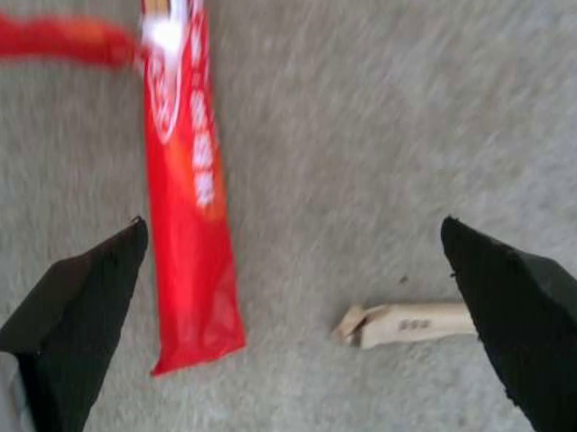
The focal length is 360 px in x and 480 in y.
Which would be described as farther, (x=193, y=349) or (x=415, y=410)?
(x=415, y=410)

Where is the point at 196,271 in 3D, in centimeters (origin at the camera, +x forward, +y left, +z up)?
(18.1, 4.7, -2.1)

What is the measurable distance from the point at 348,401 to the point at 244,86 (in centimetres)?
15.4

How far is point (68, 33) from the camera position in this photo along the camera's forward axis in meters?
0.18

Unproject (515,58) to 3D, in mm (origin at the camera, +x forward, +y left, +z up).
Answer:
(229, -136, 71)

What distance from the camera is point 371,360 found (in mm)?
224

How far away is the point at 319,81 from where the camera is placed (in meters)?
0.21

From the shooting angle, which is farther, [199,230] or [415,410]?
[415,410]

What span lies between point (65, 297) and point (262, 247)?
0.447 feet

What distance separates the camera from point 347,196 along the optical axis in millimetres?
216

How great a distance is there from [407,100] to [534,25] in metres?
0.09

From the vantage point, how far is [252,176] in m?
0.21

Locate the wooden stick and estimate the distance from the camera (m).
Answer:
(415, 322), 0.210 m

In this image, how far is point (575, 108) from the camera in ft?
0.78

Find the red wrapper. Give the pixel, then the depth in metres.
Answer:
(193, 213), 0.178 metres

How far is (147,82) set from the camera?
169 mm

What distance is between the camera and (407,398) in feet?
0.75

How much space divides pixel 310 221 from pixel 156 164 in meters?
0.09
